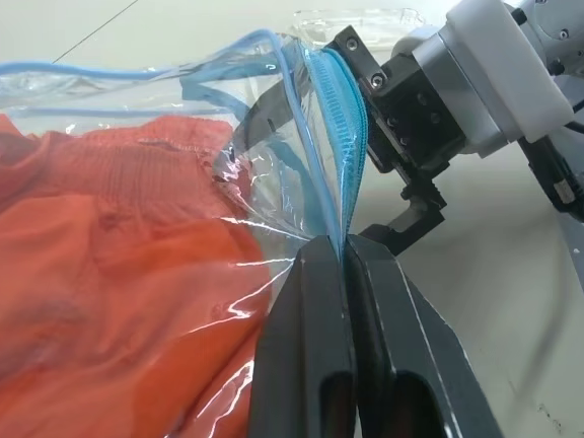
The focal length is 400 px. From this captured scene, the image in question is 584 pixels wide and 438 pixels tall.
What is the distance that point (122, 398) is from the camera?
0.164 m

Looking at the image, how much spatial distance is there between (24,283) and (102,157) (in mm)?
76

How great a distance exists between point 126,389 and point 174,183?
0.337 ft

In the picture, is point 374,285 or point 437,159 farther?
point 437,159

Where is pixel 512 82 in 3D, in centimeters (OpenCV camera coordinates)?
(6.9, -4.3, 12.4)

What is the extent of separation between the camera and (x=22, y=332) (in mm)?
172

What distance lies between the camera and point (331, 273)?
2.92 inches

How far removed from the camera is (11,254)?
0.184 metres

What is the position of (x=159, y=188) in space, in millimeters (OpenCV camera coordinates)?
(-70, -16, 211)

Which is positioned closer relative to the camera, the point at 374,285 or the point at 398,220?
the point at 374,285

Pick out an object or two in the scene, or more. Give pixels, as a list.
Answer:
- clear plastic pouch [272,107]

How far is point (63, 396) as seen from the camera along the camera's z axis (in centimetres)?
16.6

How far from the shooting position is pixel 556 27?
157mm

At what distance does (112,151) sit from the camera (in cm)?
22.0

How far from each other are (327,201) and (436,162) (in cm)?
8.0

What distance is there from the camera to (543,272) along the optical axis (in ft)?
0.800

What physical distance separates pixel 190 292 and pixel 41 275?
6.8 cm

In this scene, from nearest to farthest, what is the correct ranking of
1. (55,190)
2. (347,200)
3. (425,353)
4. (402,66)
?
(425,353) → (347,200) → (402,66) → (55,190)
